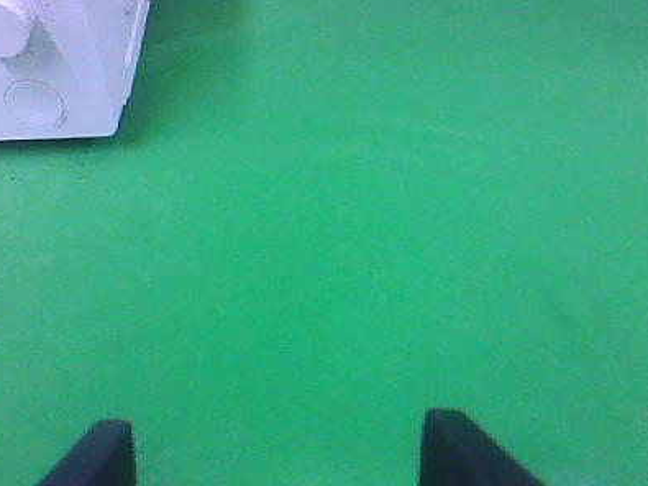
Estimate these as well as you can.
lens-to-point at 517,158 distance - 543 mm
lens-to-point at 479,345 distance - 445 mm
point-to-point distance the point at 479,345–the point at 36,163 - 308 mm
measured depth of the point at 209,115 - 571 mm
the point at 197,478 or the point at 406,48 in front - the point at 197,478
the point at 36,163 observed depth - 536 mm
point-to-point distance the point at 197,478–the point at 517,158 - 292 mm
